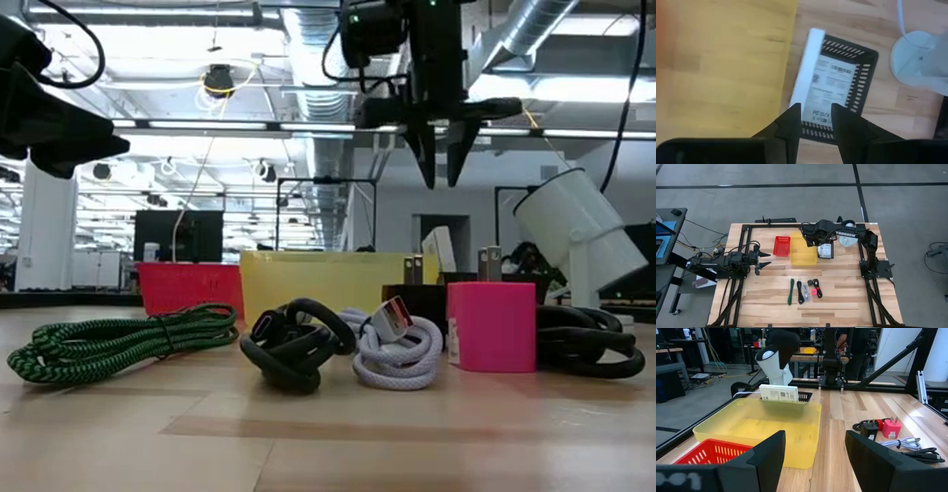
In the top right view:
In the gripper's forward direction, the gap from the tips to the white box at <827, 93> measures 14 centimeters.
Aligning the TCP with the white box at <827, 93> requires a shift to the right.
